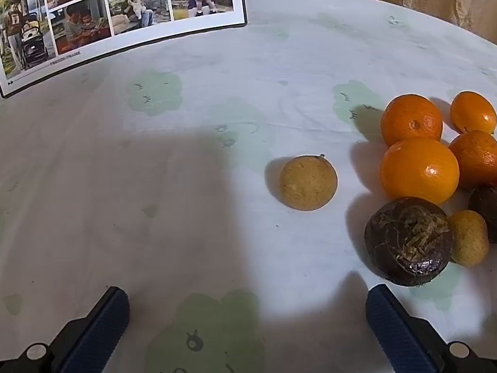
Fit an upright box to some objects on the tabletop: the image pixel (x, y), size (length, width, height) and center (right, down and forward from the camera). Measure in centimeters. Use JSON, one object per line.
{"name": "round yellow-brown fruit", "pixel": [306, 183], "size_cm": [2.5, 1.9, 2.1], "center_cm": [2.7, 0.0, 13.6]}

